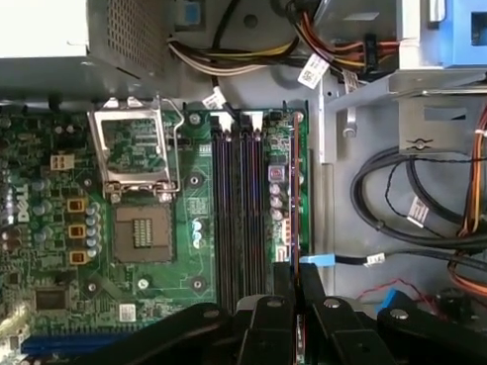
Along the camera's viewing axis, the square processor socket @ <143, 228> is 11 inches out.
